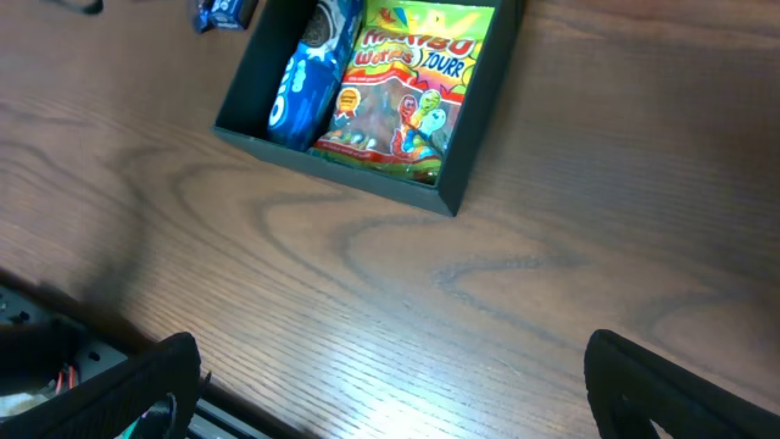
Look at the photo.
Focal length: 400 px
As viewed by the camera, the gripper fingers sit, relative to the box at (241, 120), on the right.
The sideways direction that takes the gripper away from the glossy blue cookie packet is right.
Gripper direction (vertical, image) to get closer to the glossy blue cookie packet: up.
